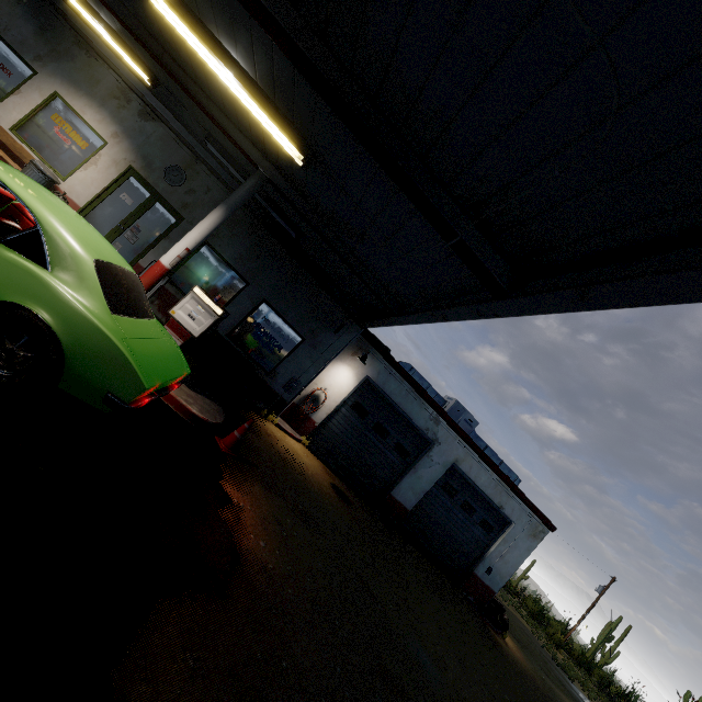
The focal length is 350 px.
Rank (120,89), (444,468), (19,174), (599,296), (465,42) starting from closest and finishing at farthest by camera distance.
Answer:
(465,42)
(599,296)
(19,174)
(120,89)
(444,468)

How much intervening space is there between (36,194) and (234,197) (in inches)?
133

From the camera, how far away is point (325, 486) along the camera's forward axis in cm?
983

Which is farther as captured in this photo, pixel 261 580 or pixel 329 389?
pixel 329 389

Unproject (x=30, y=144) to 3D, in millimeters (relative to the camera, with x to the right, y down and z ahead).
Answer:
(-8469, -5458, 9266)

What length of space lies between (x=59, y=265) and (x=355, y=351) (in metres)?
9.12

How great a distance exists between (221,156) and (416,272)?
19.5 feet

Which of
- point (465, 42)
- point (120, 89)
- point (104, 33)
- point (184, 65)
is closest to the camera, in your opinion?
point (465, 42)

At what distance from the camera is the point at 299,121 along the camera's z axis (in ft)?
14.8

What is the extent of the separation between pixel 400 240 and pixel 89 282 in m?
3.73

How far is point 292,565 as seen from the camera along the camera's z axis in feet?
16.0

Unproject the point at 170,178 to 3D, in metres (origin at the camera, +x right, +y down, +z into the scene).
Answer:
(-5.06, -4.84, 9.84)

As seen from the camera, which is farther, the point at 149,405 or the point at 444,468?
the point at 444,468

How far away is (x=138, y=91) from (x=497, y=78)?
36.3 ft

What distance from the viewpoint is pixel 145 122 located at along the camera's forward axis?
381 inches

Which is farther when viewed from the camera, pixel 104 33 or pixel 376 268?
pixel 104 33

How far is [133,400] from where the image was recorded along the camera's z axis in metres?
3.58

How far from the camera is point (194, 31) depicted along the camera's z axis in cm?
454

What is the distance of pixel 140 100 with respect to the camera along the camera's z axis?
9.63 metres

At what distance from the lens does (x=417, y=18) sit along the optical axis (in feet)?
7.55

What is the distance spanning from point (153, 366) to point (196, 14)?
14.6ft

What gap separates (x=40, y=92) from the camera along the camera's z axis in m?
9.20

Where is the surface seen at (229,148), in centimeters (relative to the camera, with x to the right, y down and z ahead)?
(-272, -455, 789)
